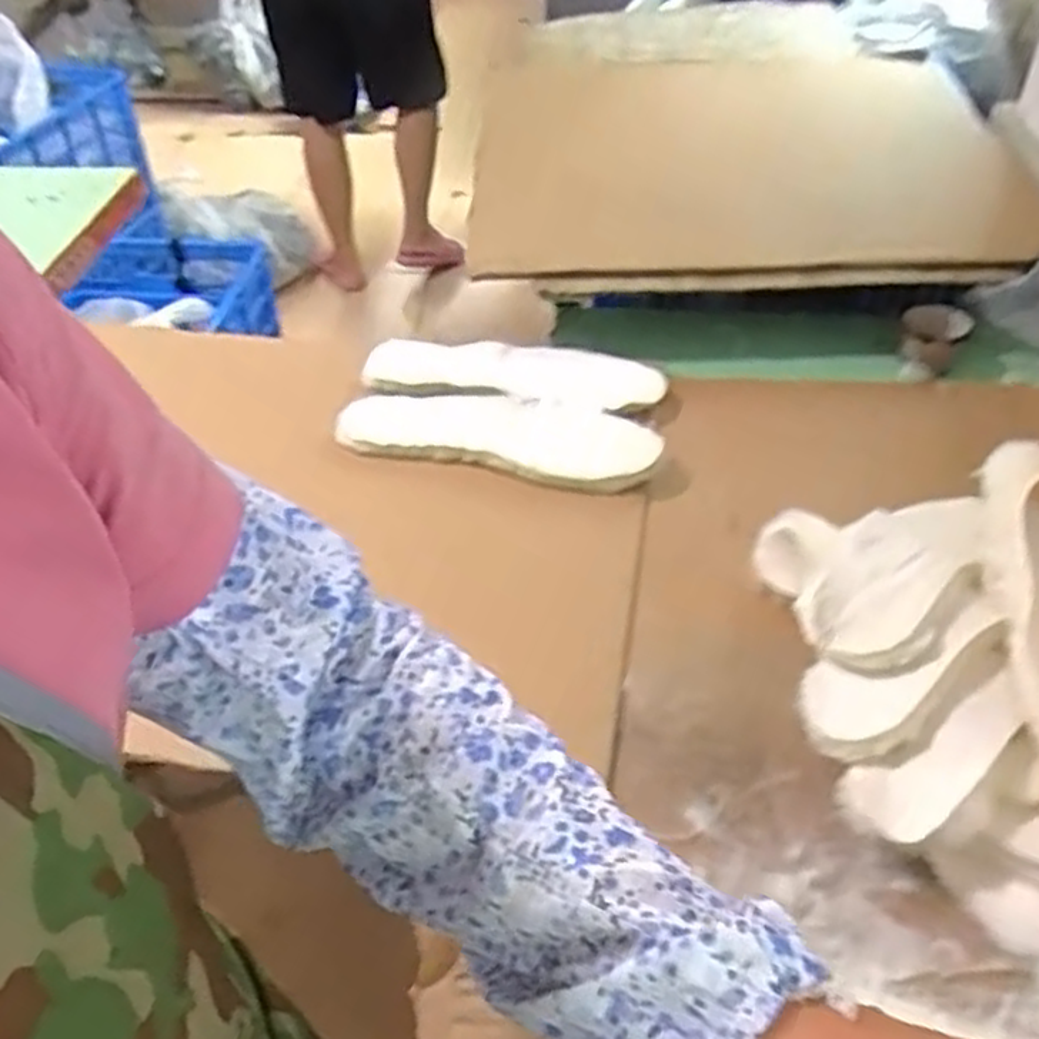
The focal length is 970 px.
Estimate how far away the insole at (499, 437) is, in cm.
84.3
